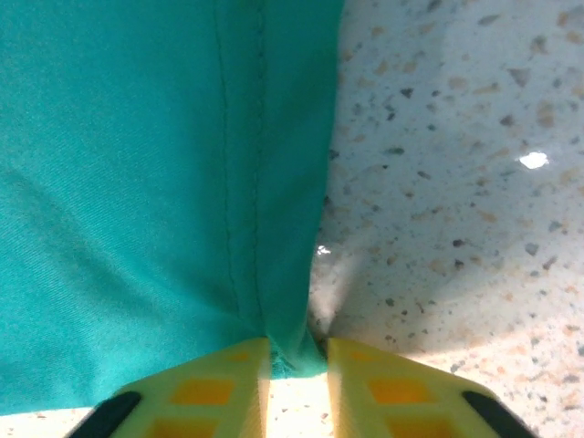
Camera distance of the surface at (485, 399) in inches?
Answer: 2.4 inches.
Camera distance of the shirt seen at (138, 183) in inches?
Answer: 2.9 inches.
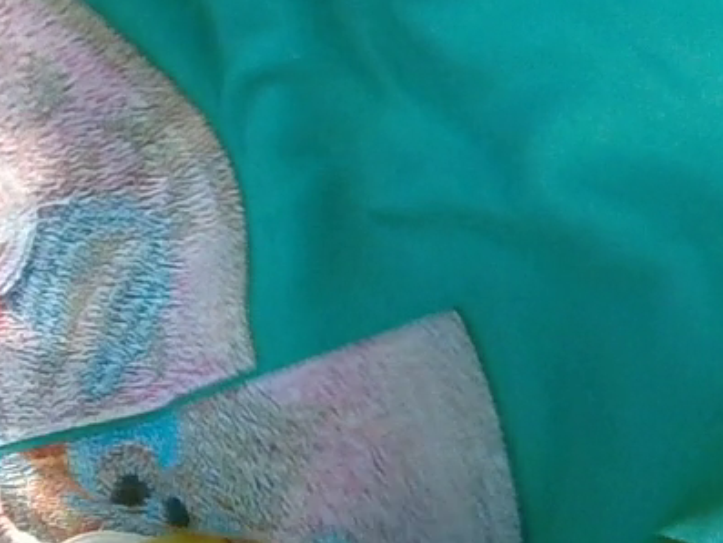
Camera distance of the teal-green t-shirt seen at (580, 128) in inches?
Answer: 3.4 inches.
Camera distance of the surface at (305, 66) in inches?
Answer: 3.6 inches.
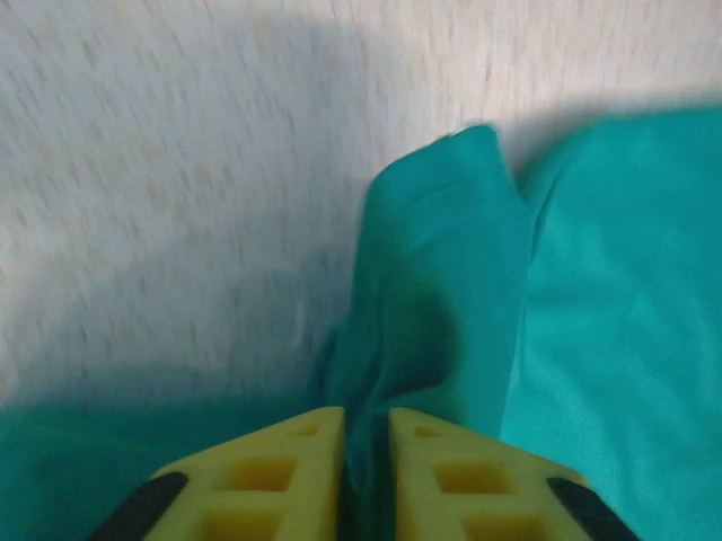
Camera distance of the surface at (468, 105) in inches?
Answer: 8.3 inches.
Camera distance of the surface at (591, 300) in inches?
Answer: 8.4 inches.
